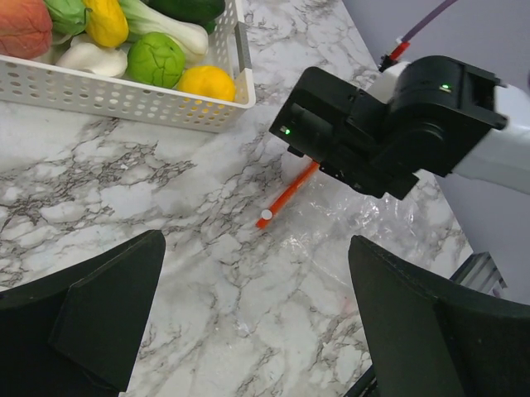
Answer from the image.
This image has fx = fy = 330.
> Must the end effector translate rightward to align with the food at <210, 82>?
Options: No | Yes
No
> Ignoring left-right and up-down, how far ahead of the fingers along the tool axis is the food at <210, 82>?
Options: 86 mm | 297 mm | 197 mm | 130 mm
297 mm
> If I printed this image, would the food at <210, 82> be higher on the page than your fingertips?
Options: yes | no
yes
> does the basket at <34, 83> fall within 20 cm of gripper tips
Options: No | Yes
No
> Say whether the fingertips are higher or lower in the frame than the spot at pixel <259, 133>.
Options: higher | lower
lower
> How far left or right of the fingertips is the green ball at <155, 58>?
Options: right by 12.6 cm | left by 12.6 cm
left by 12.6 cm
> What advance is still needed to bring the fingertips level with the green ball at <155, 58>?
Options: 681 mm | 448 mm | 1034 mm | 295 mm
295 mm
